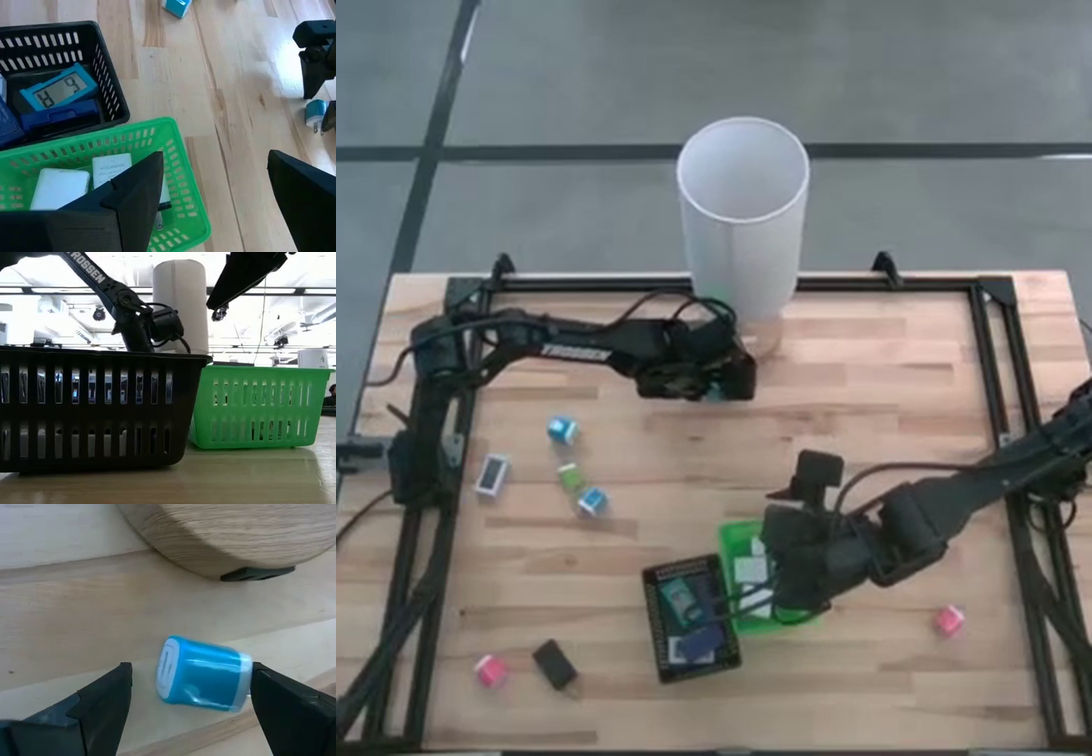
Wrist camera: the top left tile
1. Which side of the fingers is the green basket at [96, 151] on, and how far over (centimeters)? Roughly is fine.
It's 10 cm to the left.
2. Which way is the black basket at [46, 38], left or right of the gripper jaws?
From what I can see, left.
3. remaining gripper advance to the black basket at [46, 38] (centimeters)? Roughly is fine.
14 cm forward.
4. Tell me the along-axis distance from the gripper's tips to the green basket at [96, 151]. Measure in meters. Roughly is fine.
That'd be 0.09 m.
